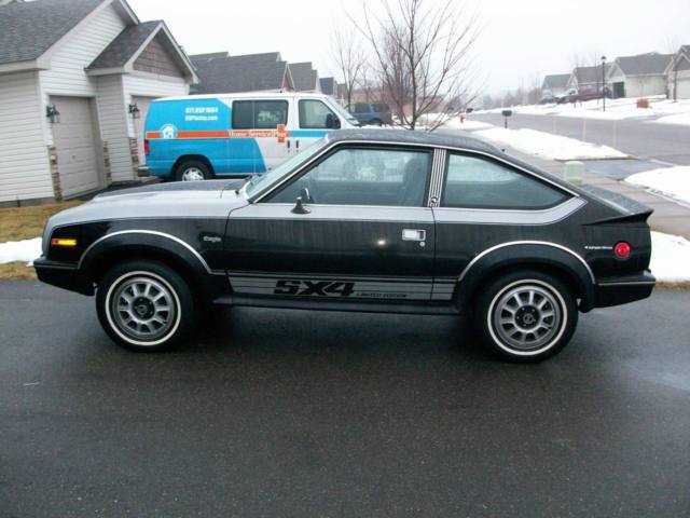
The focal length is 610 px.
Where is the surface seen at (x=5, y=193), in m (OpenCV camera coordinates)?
(-7.22, -1.39, 12.99)

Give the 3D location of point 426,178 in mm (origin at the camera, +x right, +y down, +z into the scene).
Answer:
(599, -591, 4488)

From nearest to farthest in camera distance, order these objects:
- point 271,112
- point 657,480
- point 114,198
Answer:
1. point 657,480
2. point 114,198
3. point 271,112

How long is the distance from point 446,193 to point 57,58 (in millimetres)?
11817

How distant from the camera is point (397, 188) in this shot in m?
4.68

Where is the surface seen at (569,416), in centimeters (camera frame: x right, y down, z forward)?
(138, 96, 375)

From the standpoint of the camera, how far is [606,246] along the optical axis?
14.2ft

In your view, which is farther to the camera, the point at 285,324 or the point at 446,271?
the point at 285,324

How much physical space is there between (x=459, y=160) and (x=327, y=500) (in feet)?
8.64

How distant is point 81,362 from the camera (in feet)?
14.8

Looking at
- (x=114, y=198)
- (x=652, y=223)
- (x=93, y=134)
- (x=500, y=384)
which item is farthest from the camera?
(x=93, y=134)

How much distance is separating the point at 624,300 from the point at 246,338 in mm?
2924

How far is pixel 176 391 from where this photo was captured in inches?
159

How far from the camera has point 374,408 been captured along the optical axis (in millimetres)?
3834

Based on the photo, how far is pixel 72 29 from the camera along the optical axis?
530 inches

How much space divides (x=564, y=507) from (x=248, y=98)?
10364 millimetres

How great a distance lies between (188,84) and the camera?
19.7m

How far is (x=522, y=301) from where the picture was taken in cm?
443

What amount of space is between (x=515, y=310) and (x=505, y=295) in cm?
14

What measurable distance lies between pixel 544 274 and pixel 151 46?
597 inches

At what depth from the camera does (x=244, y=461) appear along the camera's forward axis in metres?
3.23

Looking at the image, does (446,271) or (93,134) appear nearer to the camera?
(446,271)

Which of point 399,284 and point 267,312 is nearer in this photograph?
point 399,284
